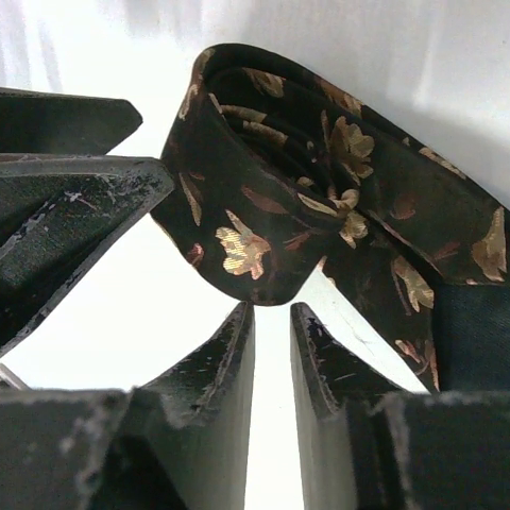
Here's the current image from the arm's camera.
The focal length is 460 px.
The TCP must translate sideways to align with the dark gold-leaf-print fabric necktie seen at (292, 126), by 9 mm right.
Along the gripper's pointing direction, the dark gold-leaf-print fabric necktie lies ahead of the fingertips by 86 mm.
